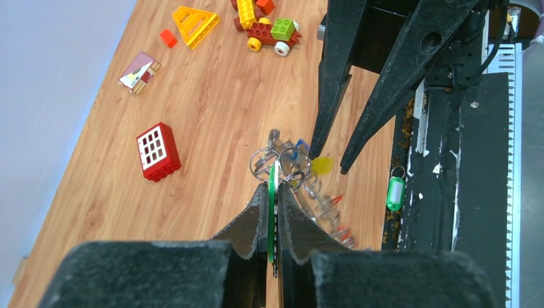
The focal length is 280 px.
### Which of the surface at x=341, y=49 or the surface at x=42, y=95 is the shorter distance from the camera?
the surface at x=341, y=49

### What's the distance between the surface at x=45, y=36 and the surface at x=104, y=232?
44.3 centimeters

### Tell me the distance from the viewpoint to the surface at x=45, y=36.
59.4 centimeters

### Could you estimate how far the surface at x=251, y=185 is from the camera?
46.8 centimeters

